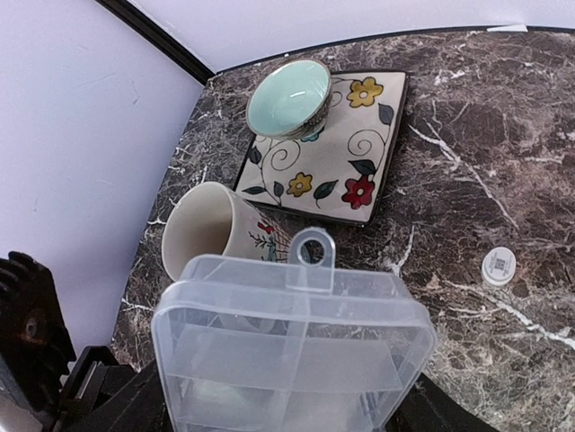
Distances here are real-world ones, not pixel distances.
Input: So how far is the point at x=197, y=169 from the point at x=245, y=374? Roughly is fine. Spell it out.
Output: fifty centimetres
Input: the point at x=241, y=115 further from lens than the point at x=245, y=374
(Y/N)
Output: Y
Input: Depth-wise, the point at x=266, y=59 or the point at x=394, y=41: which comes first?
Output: the point at x=394, y=41
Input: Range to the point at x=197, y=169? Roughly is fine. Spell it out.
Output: fifty-three centimetres
